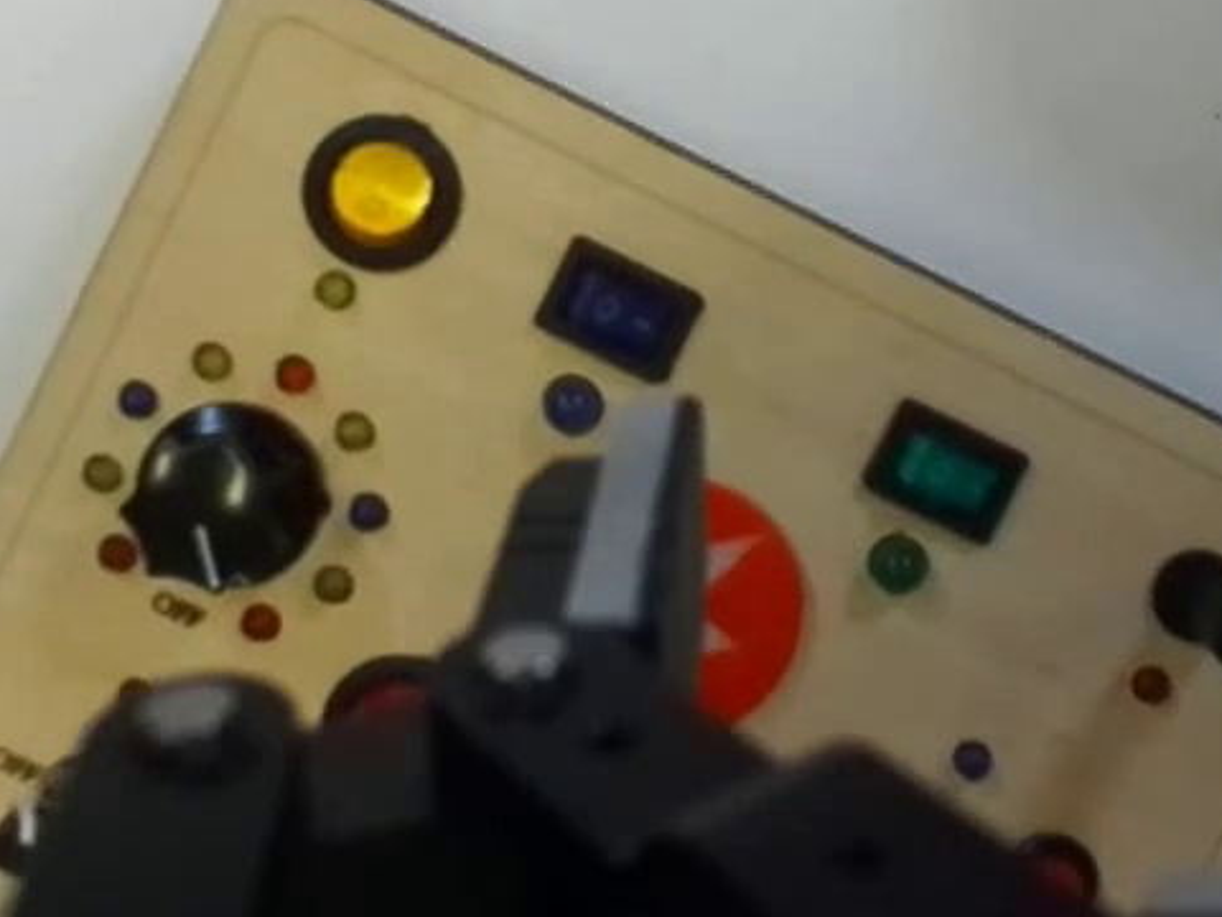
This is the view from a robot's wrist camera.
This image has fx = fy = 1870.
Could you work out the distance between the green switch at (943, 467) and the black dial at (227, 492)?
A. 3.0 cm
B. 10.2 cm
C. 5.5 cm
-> B
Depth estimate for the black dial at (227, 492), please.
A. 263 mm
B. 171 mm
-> A
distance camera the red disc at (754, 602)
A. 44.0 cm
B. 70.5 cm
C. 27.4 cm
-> C
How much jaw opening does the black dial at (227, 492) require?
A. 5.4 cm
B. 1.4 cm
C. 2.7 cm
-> C
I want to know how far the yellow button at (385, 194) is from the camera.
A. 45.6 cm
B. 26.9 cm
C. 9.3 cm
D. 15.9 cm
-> B
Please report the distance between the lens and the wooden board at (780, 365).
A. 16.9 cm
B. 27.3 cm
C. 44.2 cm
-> B
